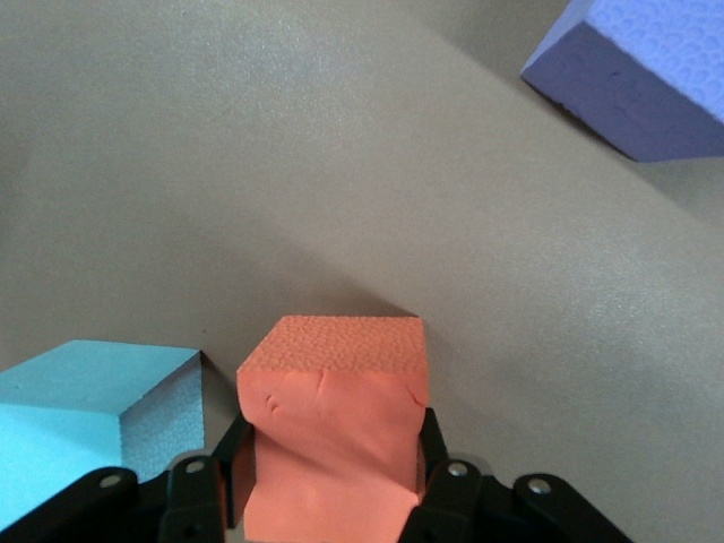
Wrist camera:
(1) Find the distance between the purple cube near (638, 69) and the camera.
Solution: It's about 11.3 cm away.
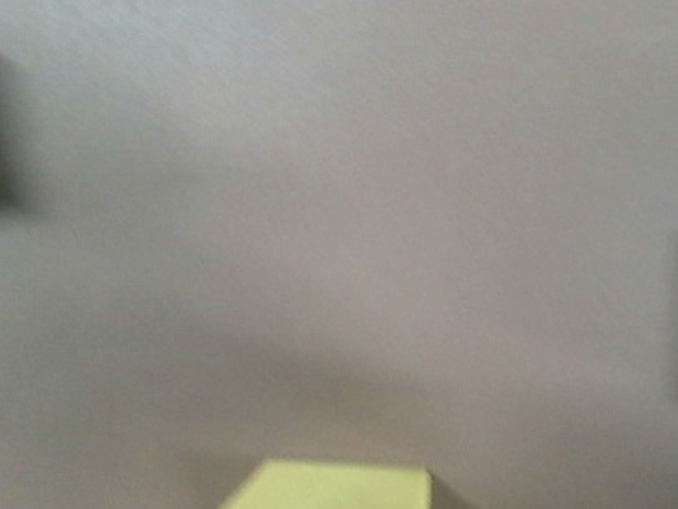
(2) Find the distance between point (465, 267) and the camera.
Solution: It's about 26.3 cm away.
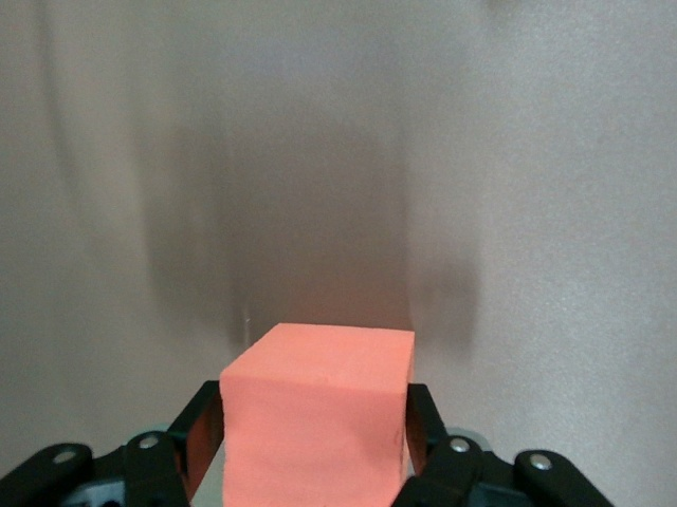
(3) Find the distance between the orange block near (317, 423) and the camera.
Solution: It's about 13.3 cm away.
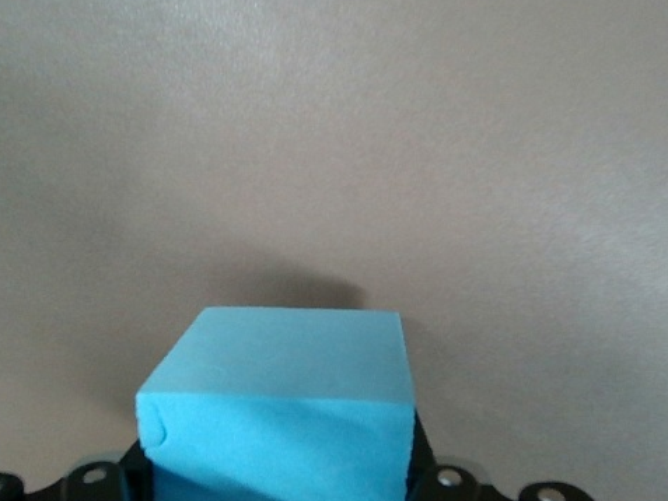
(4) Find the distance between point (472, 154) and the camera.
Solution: It's about 18.0 cm away.
